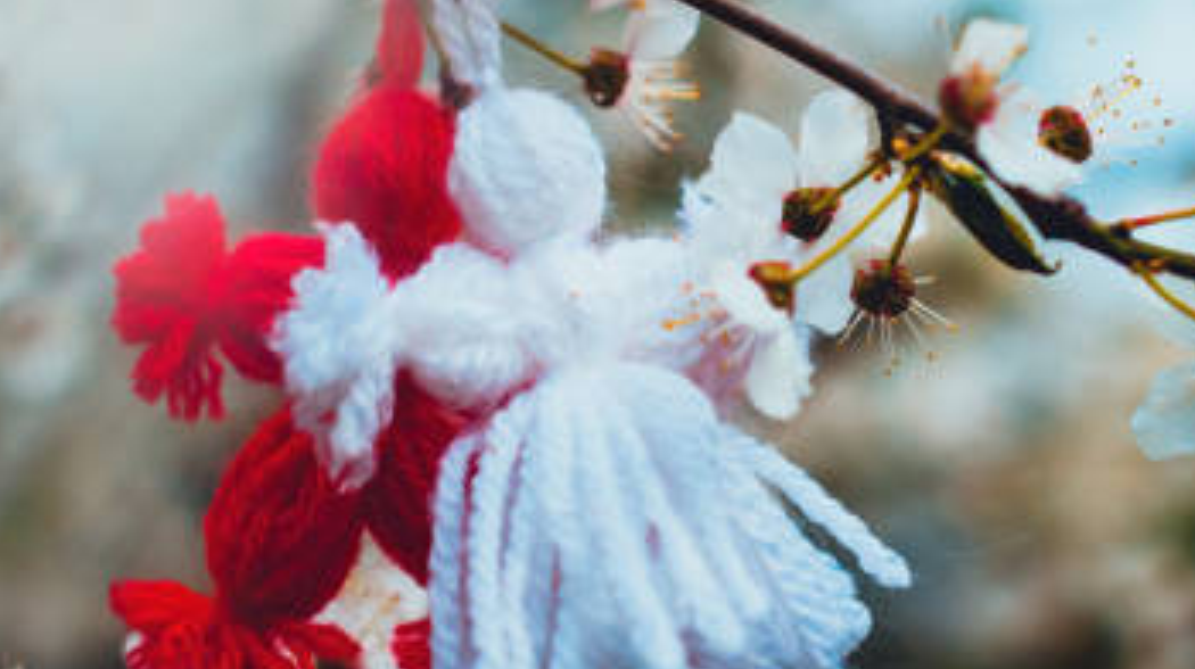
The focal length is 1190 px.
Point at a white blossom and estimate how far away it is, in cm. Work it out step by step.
Pixel: (783, 230)
Endpoints: (756, 404), (821, 93)
Span in pixels = √((821 - 756)² + (404 - 93)²) = 318 px
True span ≈ 2.4 cm
Distance from the camera = focal length × true span / span in pixels = 1190 × 2.4 / 318 = 9.0 cm
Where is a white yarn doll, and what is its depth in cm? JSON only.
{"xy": [582, 469], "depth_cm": 8.3}
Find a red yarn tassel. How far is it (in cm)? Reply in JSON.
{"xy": [250, 595], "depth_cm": 8.6}
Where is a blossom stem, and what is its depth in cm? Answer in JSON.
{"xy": [786, 46], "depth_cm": 9.5}
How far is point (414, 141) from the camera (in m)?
0.093
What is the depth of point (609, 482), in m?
0.082
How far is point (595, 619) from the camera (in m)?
0.078
